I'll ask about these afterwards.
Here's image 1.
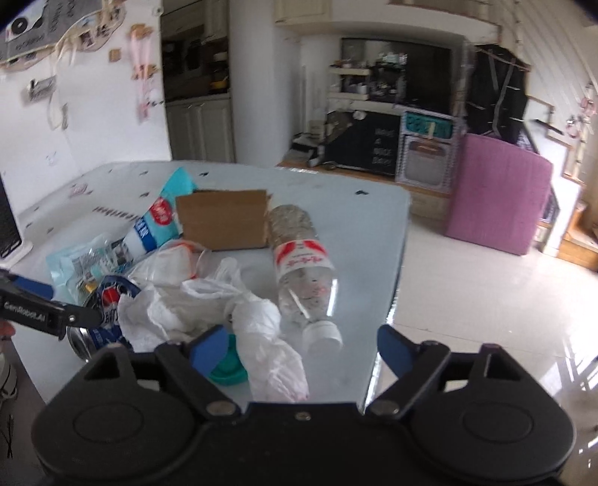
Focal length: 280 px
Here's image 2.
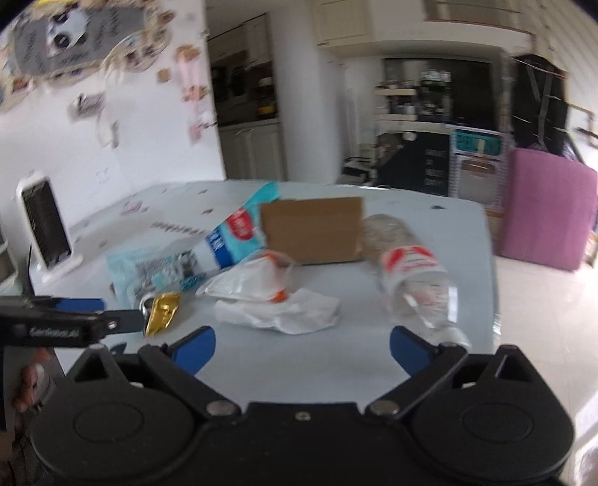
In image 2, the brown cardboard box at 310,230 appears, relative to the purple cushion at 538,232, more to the left.
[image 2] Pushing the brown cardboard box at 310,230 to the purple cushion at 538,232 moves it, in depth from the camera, farther
